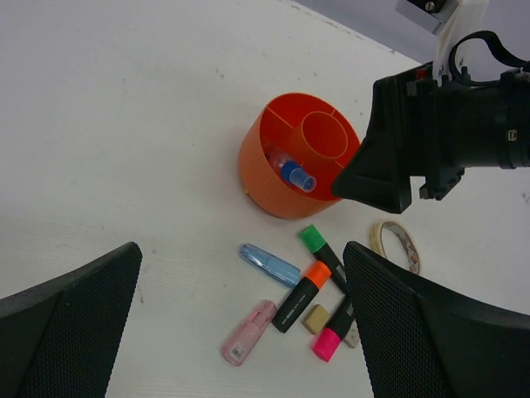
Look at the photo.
Question: How should the gripper move laterally to back off from the green-ended black highlighter at pixel (309, 235): to the right or to the left?
Options: right | left
Answer: left

Question: Name the horizontal side of the blue-ended highlighter at pixel (277, 268), as seen in the picture, where the gripper is.
Options: left | right
Answer: left

Question: From the camera's view, is my hand to the right of the round orange plastic organiser at pixel (304, 126)?
Options: Yes | No
Answer: No

Question: If the camera-carrying gripper advances 0.16 m, do the fingertips stop short of the point even with the round orange plastic organiser at pixel (304, 126)?
Options: No | Yes
Answer: Yes

Question: Hey, in this wrist-cam shot, is the green-ended black highlighter at pixel (309, 235) down or up from the round orange plastic organiser at pixel (304, 126)?
Options: up | down
Answer: down

